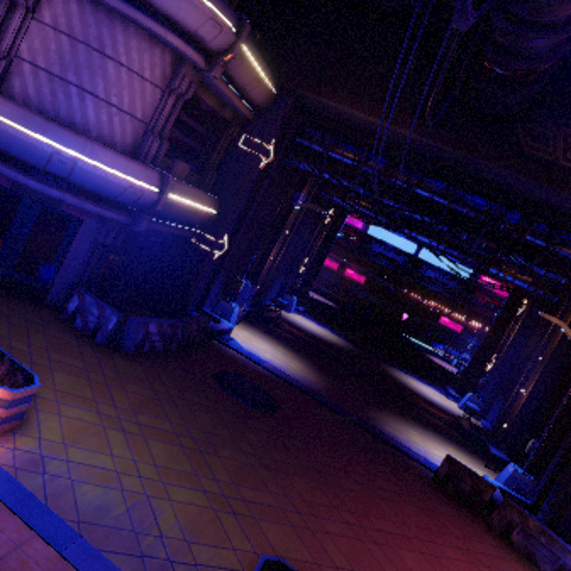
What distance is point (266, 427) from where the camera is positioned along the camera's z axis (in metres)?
14.7

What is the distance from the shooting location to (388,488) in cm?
1533

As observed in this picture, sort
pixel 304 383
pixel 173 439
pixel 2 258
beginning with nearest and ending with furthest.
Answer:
pixel 173 439 < pixel 2 258 < pixel 304 383

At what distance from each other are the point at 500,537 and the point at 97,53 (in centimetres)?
1642

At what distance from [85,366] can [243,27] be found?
376 inches

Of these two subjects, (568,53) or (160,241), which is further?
(160,241)

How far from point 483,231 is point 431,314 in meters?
46.2

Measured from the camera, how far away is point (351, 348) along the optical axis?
3467 centimetres

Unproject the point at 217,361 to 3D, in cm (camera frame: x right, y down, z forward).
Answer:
(-231, 240, 1775)

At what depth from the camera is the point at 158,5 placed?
1190 centimetres

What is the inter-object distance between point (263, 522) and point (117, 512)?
3.06m

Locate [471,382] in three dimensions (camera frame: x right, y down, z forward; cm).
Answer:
(1337, 690, 4466)

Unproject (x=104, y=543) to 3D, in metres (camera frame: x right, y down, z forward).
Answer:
(-2.50, 3.46, 7.40)

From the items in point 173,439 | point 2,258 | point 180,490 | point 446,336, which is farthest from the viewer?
point 446,336

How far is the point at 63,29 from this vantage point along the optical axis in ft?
38.7

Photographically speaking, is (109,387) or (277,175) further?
(277,175)

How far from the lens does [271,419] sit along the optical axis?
15.5 meters

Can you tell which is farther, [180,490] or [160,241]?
[160,241]

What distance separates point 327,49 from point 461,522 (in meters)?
14.6

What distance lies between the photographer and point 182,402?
13181mm

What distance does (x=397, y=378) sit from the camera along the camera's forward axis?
1280 inches

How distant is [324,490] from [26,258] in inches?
369

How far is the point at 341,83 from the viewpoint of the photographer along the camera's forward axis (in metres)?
18.1
